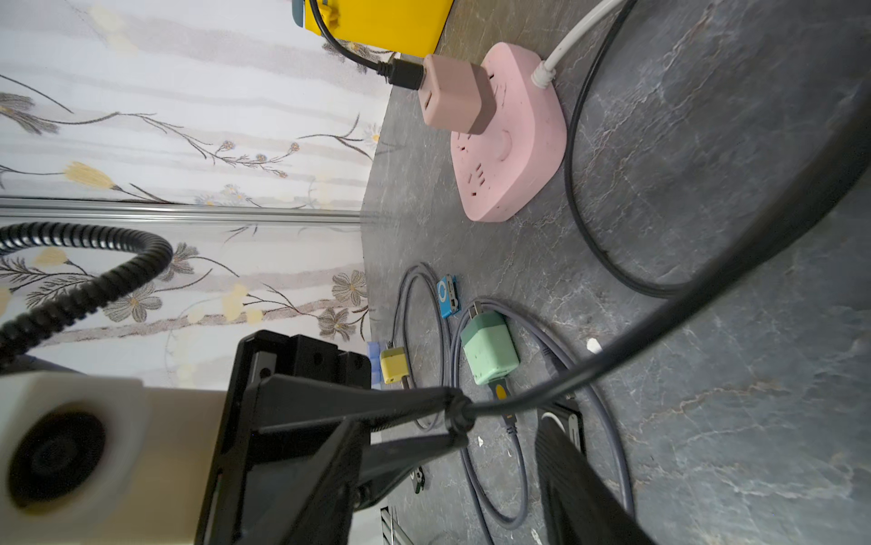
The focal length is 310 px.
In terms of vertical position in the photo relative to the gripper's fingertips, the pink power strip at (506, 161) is further up.
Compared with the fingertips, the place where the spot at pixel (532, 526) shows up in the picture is lower.
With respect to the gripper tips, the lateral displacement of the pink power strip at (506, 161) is 4.0 centimetres right.
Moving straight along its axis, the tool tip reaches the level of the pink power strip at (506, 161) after 14.4 centimetres.
